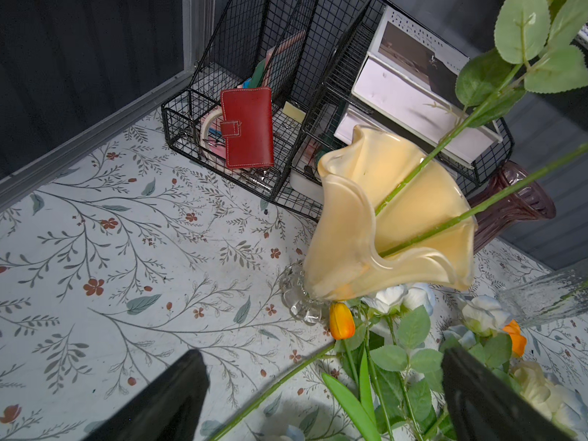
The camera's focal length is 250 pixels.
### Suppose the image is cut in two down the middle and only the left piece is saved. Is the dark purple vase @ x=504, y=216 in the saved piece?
No.

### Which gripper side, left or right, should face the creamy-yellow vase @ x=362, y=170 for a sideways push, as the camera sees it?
Right.

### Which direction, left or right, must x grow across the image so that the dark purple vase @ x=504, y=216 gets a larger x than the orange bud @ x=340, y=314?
Right.

